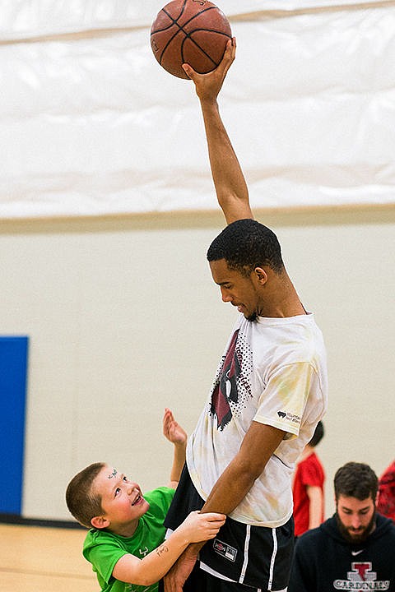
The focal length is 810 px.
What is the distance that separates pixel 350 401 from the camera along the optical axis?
6367 mm

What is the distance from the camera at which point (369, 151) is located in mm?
6434

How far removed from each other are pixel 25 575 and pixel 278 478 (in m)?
3.60

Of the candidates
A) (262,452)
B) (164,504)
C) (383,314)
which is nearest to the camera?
(262,452)

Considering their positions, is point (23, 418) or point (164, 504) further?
point (23, 418)

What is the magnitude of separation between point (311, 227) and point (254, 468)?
453cm

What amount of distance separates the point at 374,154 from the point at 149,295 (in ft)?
7.27

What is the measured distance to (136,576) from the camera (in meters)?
2.49

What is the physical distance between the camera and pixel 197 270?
689 centimetres

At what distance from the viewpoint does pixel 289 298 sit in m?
2.37

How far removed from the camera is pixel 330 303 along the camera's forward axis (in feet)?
21.3

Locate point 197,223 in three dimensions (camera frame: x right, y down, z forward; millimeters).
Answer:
(4, -623, 6902)

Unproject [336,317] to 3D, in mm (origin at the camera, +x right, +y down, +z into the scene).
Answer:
(1120, 175, 6477)

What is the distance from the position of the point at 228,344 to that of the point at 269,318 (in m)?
0.25

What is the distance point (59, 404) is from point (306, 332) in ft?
16.8

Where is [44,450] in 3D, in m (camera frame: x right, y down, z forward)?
(-1.36, 1.37, 7.13)

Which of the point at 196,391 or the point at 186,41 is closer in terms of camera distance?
the point at 186,41

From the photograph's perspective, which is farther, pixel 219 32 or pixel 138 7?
pixel 138 7

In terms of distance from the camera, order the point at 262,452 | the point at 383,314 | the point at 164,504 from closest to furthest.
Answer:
the point at 262,452 → the point at 164,504 → the point at 383,314

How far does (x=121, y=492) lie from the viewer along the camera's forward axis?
275 cm

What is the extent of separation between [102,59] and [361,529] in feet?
16.3

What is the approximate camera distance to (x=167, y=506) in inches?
117

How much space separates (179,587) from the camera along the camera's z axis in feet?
7.84
